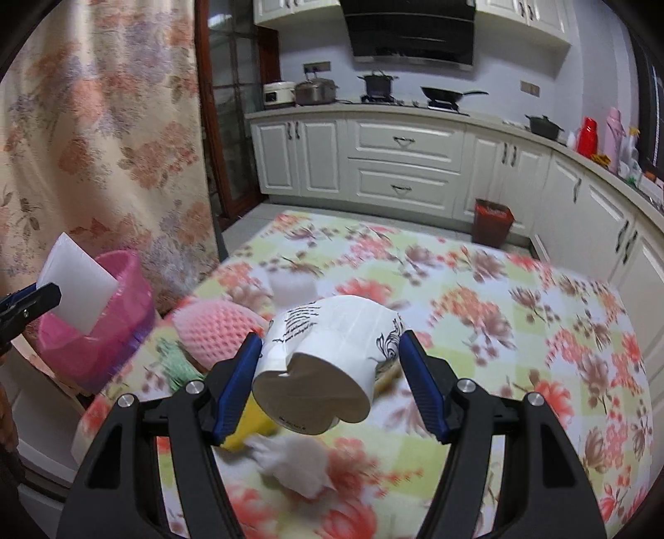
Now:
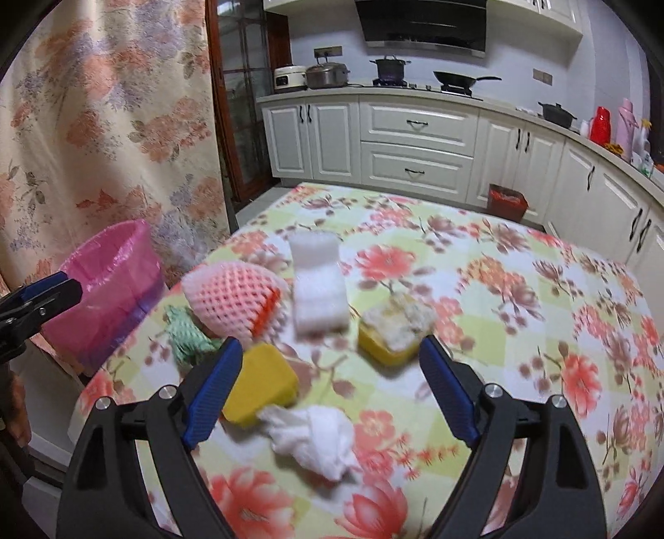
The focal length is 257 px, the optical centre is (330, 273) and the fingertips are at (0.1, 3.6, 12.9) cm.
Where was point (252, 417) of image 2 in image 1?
[239, 443]
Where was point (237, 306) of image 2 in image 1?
[223, 345]
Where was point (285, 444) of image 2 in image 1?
[268, 466]
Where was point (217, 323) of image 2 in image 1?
[206, 360]
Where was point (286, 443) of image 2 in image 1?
[269, 466]
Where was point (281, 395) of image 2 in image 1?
[264, 425]
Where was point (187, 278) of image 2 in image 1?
[177, 314]
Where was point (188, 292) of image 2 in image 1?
[179, 329]
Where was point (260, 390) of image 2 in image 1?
[246, 420]
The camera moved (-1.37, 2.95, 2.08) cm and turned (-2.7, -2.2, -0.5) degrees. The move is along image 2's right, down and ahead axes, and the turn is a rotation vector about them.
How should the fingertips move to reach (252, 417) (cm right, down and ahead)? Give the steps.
In image 1: (239, 443)
Lens distortion: too large to triangulate
Depth ≈ 16.2 cm
Right of the camera ≈ -5.8 cm
Down from the camera ≈ 10.7 cm
From the fingertips = (right, down, depth) − fingertips = (-5.8, 10.7, 16.2) − (0.1, 3.6, 12.9) = (-5.9, 7.1, 3.3) cm
Between the fingers? no
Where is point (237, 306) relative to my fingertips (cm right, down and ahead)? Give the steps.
In image 1: (223, 345)
Lens distortion: too large to triangulate
Depth ≈ 21.4 cm
Right of the camera ≈ -8.2 cm
Down from the camera ≈ 2.9 cm
From the fingertips = (right, down, depth) − fingertips = (-8.2, 2.9, 21.4) − (0.1, 3.6, 12.9) = (-8.3, -0.7, 8.5) cm
Between the fingers? no
